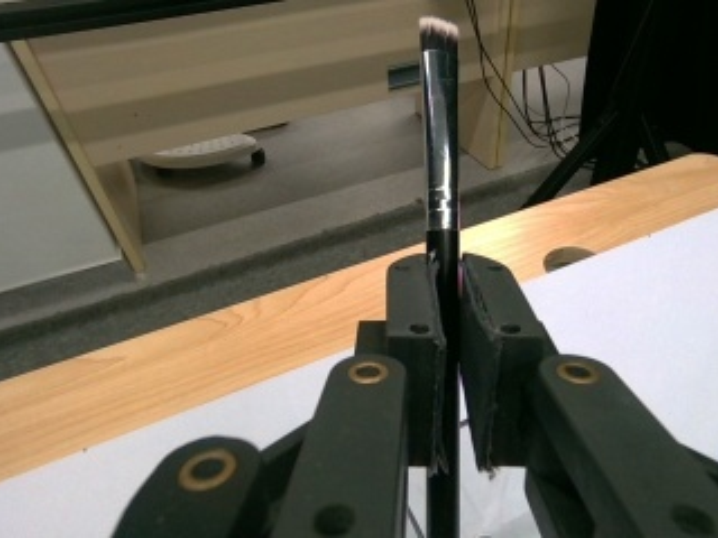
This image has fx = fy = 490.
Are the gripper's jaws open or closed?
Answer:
Closed around an object
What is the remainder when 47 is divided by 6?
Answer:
The remainder is 5.
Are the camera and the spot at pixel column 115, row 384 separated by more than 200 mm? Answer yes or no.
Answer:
Yes
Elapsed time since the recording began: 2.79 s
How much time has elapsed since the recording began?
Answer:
2.79 seconds have elapsed since the recording began.
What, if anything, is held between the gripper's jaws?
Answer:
The gripper is holding a slim brush with a black handle and a silver metal band.
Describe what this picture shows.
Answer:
A black robotic gripper holds a brush upright over a wooden-edged table with a white surface, with office furniture, cables and a grey floor in the background.
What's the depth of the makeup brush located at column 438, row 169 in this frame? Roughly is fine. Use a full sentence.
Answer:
The photo places the makeup brush located at column 438, row 169 at a depth of 90 mm.
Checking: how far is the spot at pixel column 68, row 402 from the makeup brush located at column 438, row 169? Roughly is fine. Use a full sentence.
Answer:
The segment joining the spot at pixel column 68, row 402 and the makeup brush located at column 438, row 169 has a length of 323 mm.
